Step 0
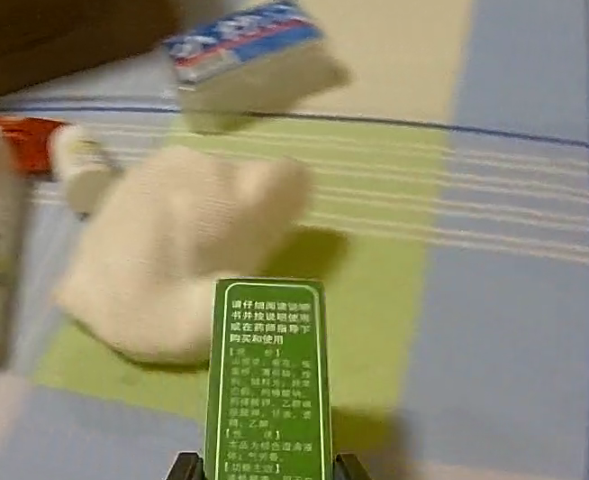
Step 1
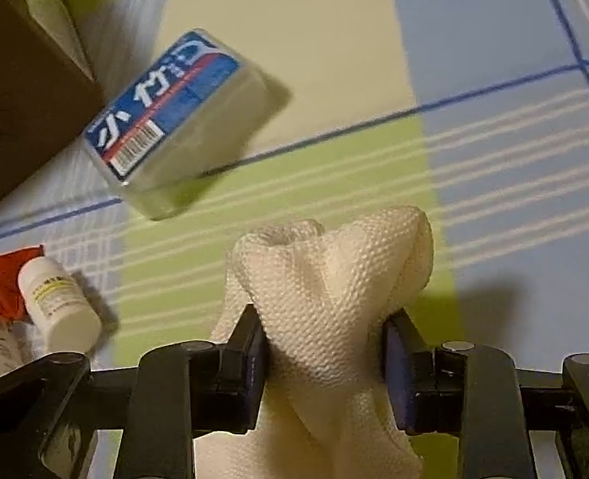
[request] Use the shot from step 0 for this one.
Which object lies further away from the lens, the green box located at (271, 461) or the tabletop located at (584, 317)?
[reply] tabletop
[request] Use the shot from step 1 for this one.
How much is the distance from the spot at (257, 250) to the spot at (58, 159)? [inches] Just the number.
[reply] 9.6
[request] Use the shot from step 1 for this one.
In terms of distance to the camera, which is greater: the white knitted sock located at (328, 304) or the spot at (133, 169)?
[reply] spot at (133, 169)
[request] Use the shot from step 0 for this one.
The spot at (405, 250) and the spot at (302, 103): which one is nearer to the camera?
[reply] spot at (405, 250)
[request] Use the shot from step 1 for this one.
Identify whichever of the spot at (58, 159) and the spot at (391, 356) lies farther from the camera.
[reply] spot at (58, 159)
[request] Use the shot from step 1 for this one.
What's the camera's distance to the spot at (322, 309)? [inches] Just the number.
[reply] 5.0
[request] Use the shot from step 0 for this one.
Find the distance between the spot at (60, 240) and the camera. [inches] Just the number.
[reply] 12.7
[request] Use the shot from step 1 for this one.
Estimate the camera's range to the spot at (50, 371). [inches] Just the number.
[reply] 3.5
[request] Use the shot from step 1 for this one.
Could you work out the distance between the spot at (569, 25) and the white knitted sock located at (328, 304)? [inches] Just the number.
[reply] 7.7
